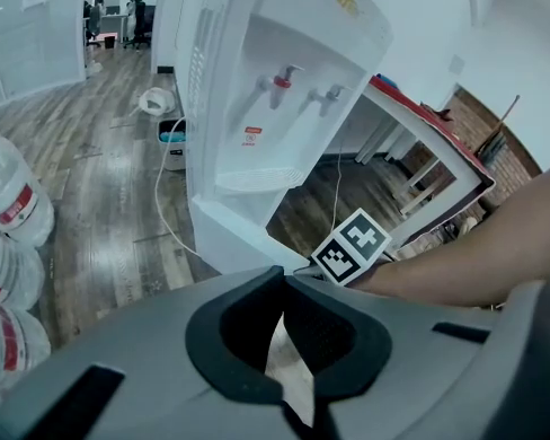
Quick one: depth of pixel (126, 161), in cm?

75.7

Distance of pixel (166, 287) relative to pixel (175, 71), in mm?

2248

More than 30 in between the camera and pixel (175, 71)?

yes

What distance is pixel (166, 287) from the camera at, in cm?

57.2

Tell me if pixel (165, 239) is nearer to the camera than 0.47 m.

no

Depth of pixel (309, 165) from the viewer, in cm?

43.5

